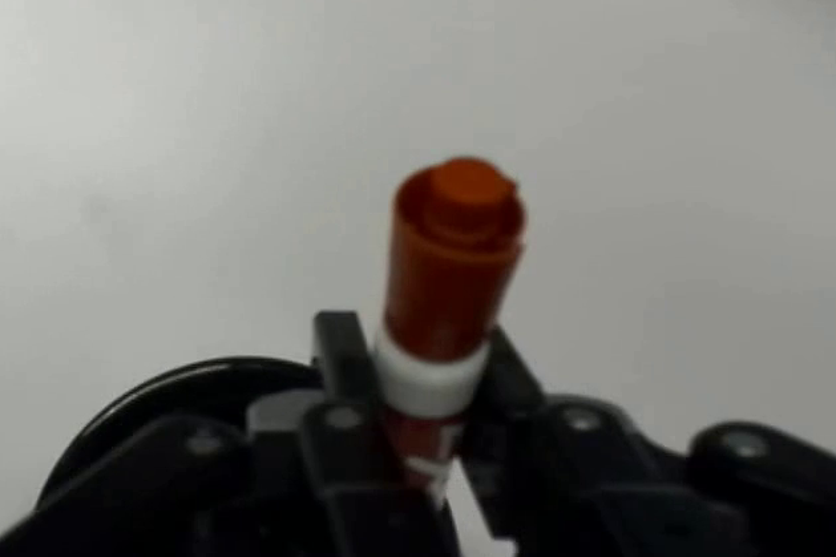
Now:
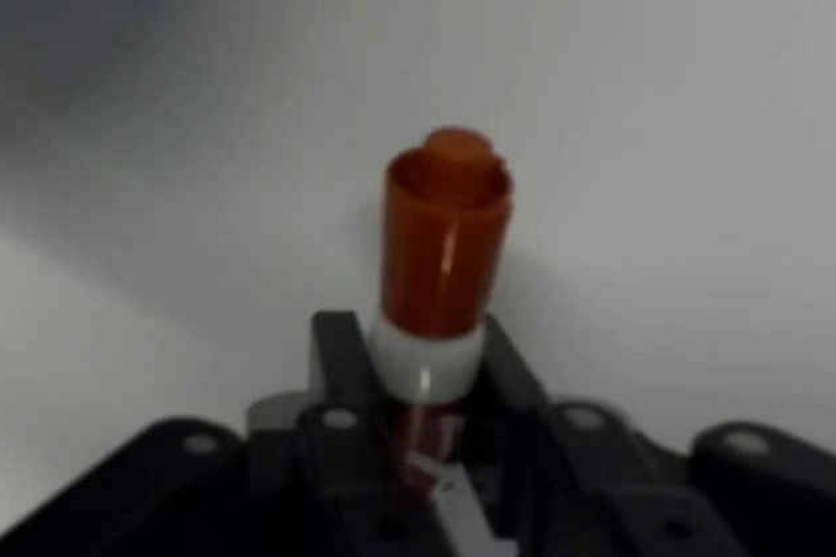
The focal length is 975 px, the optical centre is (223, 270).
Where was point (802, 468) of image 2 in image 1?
on the gripper
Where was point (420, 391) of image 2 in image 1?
moved
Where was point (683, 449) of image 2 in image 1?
on the gripper
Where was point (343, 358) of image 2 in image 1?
on the gripper
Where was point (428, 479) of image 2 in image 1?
on the gripper
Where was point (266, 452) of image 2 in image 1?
on the gripper
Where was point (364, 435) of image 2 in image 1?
on the gripper
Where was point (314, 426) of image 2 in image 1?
on the gripper
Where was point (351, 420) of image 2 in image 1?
on the gripper
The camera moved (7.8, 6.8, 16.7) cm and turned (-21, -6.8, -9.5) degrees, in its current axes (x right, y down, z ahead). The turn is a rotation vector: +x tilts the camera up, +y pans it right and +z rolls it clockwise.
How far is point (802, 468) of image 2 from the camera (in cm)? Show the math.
Same point in image 1: it moves with the camera, so can't triangulate
Depth ≈ 11.5 cm
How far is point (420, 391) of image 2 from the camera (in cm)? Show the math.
Same point in image 1: it moved, so can't triangulate
Depth ≈ 14.9 cm
